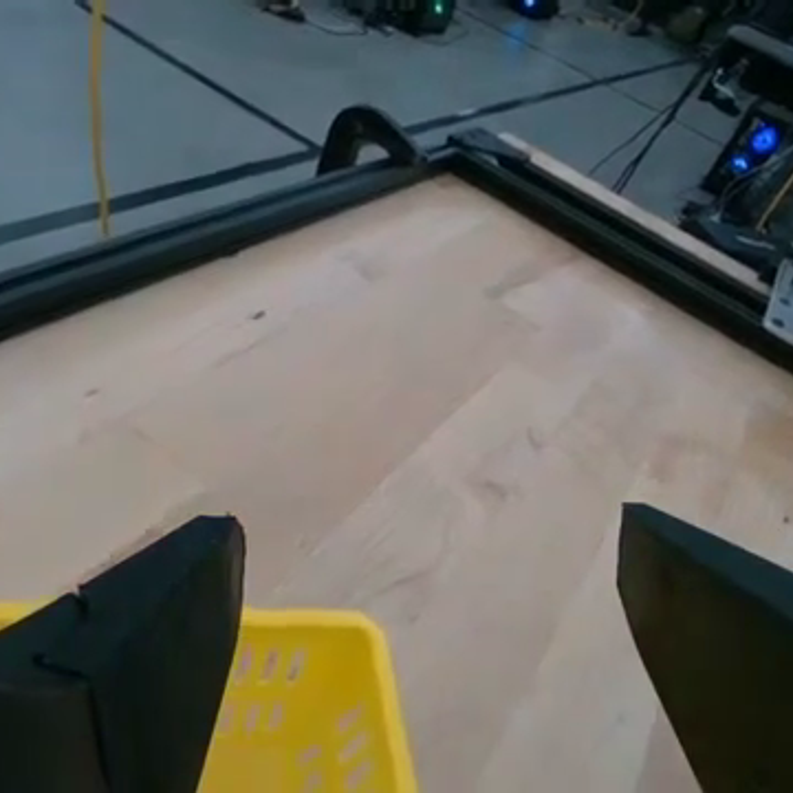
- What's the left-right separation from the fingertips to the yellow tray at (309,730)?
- Left: 2.5 centimetres.
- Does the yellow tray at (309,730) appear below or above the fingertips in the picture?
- Below.
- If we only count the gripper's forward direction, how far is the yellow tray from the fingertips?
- Roughly 5.9 centimetres.
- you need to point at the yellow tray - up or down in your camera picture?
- Down.
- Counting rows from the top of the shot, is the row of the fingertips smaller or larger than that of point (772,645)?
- Smaller.
